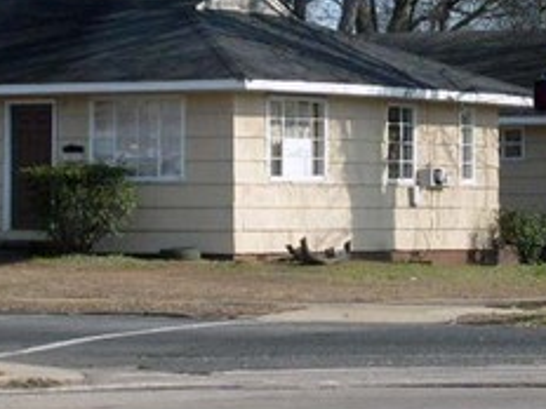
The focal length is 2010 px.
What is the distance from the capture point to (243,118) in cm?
2958

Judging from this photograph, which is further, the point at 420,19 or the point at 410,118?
the point at 420,19

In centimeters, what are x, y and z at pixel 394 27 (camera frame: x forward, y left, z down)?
(5481, -330, -484)

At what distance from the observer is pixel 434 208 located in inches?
1293

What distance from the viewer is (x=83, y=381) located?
16942 mm

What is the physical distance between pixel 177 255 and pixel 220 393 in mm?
13581

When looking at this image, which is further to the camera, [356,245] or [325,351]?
[356,245]

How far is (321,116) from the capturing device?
30922 millimetres

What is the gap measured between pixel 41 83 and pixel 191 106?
7.44ft

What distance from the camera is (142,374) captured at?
17627 millimetres

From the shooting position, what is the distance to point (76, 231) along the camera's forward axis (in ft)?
96.3

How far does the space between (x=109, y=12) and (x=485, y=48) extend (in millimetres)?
12723

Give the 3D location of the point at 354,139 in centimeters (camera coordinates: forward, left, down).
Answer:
(3139, -127, -101)

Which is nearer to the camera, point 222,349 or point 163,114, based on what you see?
point 222,349

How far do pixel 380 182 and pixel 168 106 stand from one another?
3.87m

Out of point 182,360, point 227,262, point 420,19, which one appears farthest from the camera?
point 420,19

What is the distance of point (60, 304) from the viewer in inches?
953

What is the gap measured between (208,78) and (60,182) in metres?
2.61

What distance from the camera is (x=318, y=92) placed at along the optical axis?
30221 millimetres

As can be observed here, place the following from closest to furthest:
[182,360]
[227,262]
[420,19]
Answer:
[182,360] → [227,262] → [420,19]

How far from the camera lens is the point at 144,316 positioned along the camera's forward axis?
23254mm

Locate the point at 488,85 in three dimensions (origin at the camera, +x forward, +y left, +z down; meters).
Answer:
(34.27, -3.67, -2.02)

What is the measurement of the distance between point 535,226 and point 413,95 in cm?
369
